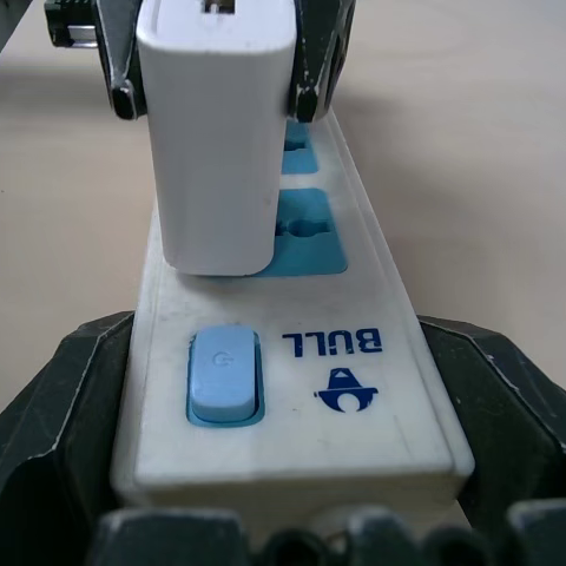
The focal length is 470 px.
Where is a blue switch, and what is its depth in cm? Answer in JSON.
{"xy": [221, 375], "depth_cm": 7.5}
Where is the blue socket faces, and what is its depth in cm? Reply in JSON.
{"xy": [309, 221], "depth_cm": 10.8}
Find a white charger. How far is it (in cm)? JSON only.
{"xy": [214, 130], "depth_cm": 7.3}
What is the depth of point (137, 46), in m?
0.07
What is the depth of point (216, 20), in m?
0.07
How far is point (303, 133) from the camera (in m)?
0.14
